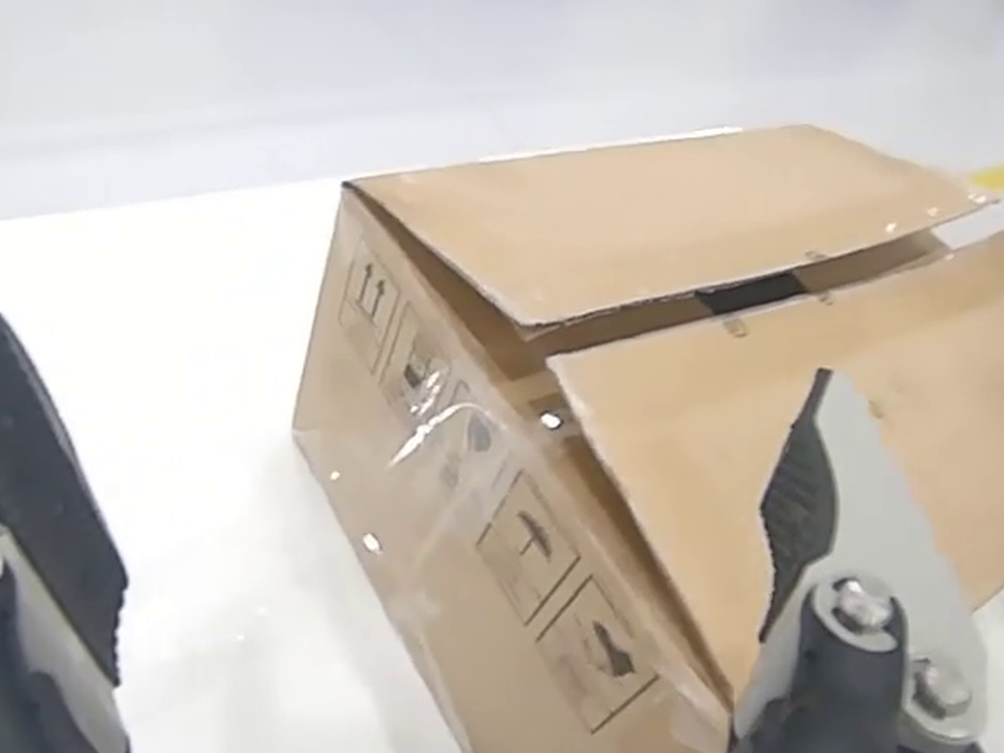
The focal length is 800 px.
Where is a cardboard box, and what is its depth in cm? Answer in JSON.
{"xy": [558, 366], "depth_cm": 26.6}
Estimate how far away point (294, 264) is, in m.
0.518
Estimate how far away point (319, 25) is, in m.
2.117
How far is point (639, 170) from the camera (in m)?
0.359
